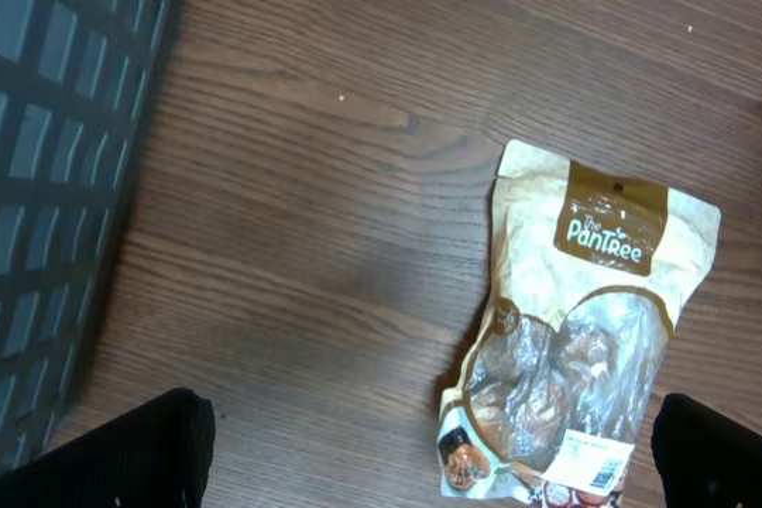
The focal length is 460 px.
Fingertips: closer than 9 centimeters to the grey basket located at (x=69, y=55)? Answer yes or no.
no
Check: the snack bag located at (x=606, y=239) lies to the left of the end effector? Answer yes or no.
no
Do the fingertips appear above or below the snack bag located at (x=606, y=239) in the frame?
The fingertips appear below the snack bag located at (x=606, y=239) in the frame.
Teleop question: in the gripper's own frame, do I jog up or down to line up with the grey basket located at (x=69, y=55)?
Go up.
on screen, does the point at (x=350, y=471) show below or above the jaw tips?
The point at (x=350, y=471) appears below the jaw tips in the photo.
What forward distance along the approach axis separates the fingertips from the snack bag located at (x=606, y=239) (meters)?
Close to 0.193 meters.
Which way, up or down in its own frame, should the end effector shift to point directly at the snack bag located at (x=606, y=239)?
Move the gripper down.
